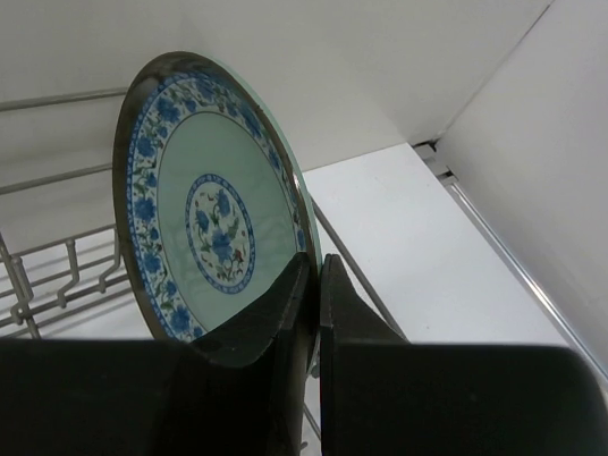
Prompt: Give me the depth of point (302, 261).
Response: roughly 0.13 m

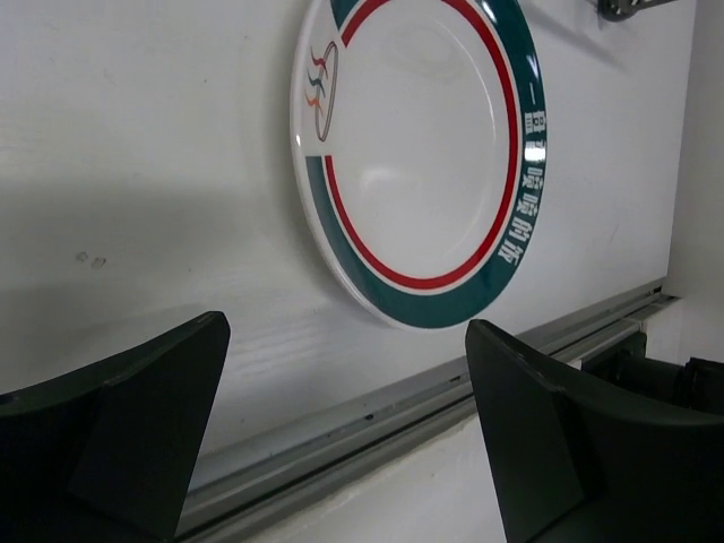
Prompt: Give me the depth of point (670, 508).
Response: roughly 0.06 m

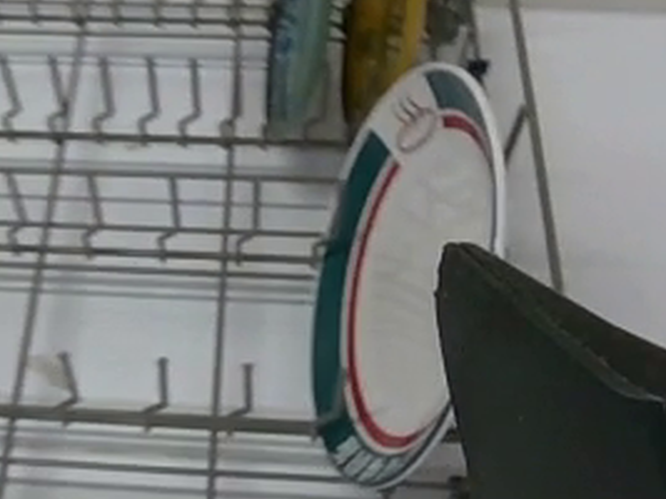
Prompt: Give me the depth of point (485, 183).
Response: roughly 0.43 m

